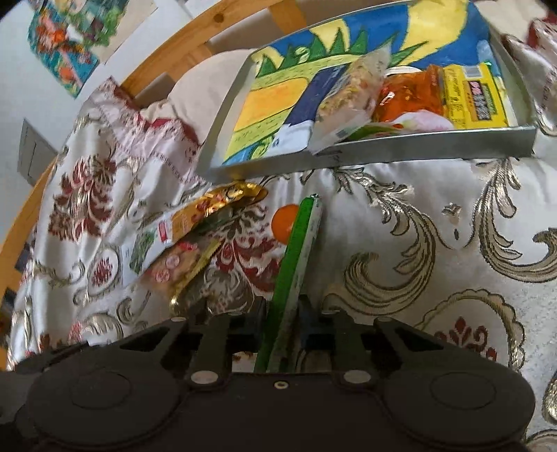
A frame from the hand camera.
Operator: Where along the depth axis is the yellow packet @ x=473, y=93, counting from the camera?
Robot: Roughly 14.2 cm from the viewpoint.
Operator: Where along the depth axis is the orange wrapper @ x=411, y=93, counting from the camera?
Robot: Roughly 18.0 cm from the viewpoint.
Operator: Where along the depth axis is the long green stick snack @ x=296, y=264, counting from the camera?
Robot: Roughly 14.3 cm from the viewpoint.
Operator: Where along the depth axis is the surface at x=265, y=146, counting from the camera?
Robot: Roughly 29.5 cm from the viewpoint.
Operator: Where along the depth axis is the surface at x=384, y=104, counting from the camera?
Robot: Roughly 19.1 cm from the viewpoint.
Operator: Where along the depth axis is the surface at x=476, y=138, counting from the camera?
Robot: Roughly 12.4 cm from the viewpoint.
